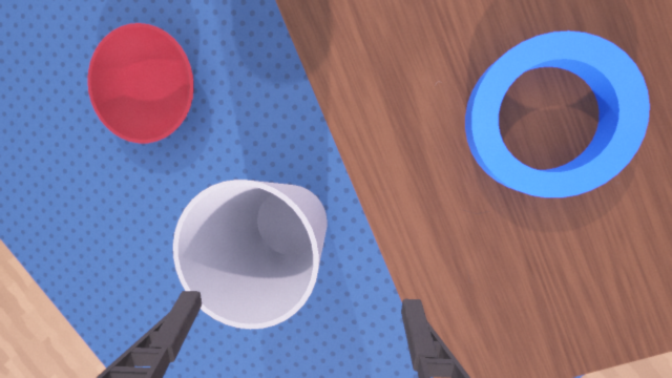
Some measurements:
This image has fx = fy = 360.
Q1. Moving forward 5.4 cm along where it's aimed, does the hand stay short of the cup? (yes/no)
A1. Yes.

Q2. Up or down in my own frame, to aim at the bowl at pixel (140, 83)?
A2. up

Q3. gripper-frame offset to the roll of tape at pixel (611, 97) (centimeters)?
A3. right: 20.0 / up: 6.3 / forward: 13.1

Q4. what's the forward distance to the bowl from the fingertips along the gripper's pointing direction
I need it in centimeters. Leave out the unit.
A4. 20.1

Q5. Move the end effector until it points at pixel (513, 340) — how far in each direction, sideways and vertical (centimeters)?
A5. right: 15.7 / down: 12.5

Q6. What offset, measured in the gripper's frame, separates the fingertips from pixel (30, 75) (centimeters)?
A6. left: 26.9 / up: 6.6 / forward: 22.4

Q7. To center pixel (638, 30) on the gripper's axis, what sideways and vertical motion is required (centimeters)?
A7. right: 22.5 / up: 10.4

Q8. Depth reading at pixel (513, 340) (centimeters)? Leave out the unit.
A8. 29.2

